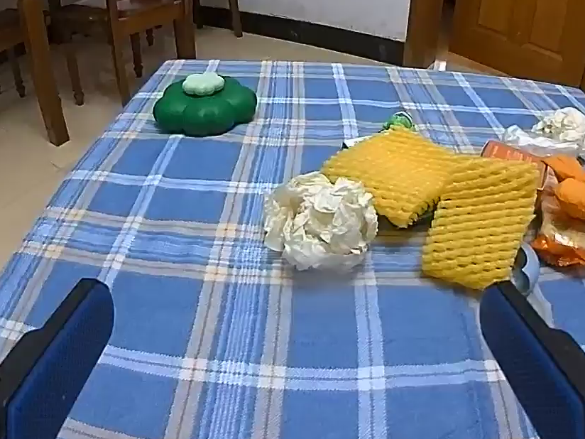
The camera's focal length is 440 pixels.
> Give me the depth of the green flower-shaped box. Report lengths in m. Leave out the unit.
0.373
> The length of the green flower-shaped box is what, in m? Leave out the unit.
0.095
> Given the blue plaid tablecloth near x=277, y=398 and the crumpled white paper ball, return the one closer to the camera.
blue plaid tablecloth
